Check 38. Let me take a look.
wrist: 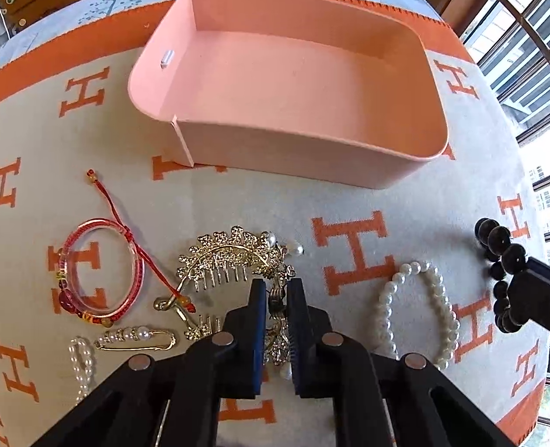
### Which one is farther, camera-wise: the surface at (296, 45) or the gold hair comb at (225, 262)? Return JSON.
{"answer": "surface at (296, 45)"}

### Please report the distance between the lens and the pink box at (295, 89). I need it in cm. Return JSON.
{"answer_cm": 17.0}

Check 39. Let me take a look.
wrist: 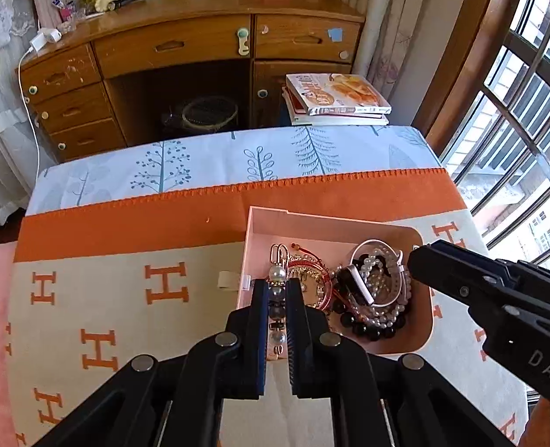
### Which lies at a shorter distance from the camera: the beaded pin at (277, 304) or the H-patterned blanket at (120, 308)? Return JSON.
{"answer": "beaded pin"}

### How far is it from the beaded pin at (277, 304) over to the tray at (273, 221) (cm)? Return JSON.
{"answer_cm": 15.0}

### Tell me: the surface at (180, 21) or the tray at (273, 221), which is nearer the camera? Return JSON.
{"answer": "tray at (273, 221)"}

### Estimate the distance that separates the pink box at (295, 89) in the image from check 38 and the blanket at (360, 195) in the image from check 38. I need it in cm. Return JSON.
{"answer_cm": 8.5}

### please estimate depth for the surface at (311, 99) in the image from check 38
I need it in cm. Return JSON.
{"answer_cm": 16.9}

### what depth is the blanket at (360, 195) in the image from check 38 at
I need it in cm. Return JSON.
{"answer_cm": 15.8}

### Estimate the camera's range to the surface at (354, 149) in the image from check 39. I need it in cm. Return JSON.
{"answer_cm": 37.1}

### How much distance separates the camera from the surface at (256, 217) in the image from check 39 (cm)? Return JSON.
{"answer_cm": 26.0}

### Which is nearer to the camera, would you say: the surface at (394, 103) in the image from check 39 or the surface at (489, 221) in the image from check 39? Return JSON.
{"answer": "surface at (394, 103) in the image from check 39"}

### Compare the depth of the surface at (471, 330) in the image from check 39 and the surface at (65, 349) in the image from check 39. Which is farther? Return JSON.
{"answer": "surface at (471, 330) in the image from check 39"}

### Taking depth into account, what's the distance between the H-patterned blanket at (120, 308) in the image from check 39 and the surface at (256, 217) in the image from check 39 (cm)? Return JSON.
{"answer_cm": 17.1}

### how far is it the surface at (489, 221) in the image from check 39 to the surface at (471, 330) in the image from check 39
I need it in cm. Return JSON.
{"answer_cm": 141.5}

